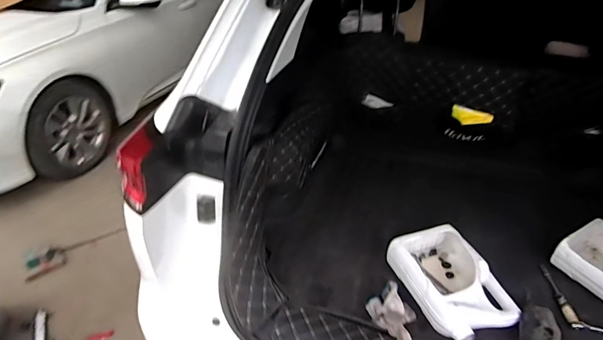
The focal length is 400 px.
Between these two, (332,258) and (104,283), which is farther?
(104,283)

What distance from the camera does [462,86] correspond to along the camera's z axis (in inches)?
47.85

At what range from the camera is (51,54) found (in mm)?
2459

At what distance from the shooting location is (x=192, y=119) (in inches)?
30.86

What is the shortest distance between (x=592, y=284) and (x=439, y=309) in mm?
458

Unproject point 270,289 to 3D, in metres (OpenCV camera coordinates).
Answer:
(-0.070, 0.282, 0.939)

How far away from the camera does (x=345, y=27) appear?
1291 millimetres

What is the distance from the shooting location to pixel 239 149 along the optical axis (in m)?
0.806

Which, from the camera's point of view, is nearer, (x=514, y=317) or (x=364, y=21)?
(x=514, y=317)

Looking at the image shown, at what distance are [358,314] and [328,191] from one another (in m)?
0.448

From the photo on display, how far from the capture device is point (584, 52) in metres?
1.150

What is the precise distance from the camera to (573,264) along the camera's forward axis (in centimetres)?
100.9

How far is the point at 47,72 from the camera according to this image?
246.0cm

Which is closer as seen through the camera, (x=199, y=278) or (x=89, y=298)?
(x=199, y=278)

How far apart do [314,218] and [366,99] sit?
46.1cm

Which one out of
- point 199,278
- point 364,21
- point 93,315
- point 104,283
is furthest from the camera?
point 104,283

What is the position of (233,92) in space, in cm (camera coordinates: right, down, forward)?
(-14.3, -16.7, 86.9)

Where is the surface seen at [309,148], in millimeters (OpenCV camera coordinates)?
(28, -69, 1270)

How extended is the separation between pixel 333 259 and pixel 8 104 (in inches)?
83.99

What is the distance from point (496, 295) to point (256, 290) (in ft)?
1.945

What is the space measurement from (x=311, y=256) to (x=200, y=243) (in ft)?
1.202

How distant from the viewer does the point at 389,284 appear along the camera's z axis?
985mm

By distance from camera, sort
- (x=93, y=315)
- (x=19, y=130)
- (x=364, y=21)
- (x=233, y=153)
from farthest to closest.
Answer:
(x=19, y=130) > (x=93, y=315) > (x=364, y=21) > (x=233, y=153)
